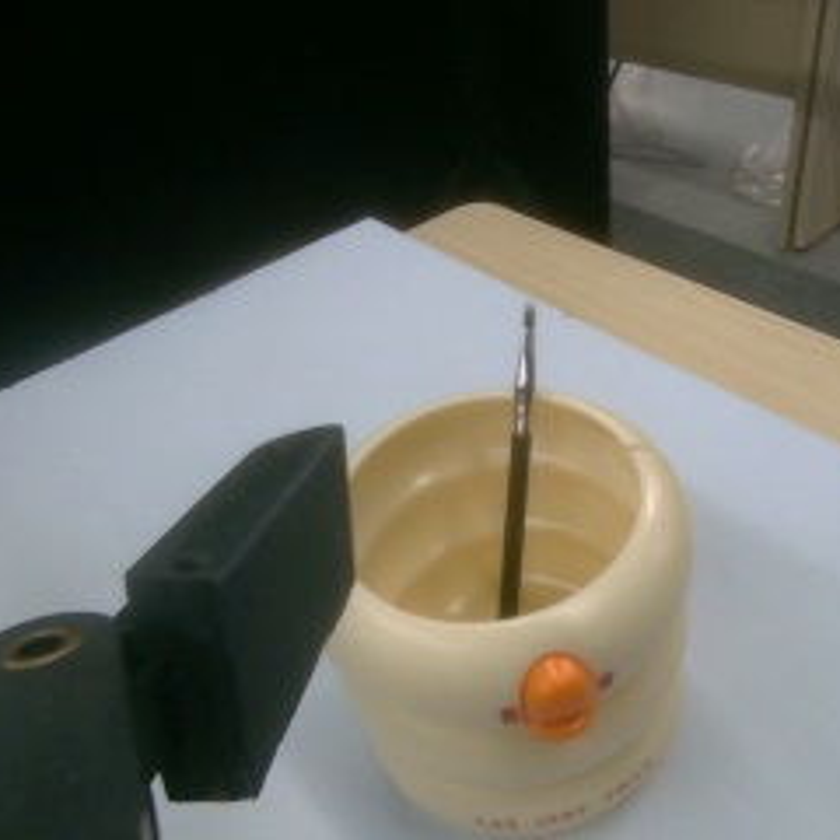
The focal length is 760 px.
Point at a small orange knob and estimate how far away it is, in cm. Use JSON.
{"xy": [561, 691], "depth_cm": 16.3}
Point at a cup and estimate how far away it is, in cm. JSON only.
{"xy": [519, 708], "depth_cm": 16.7}
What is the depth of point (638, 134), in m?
2.350
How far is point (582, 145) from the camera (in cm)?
147.5
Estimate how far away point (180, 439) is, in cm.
37.9
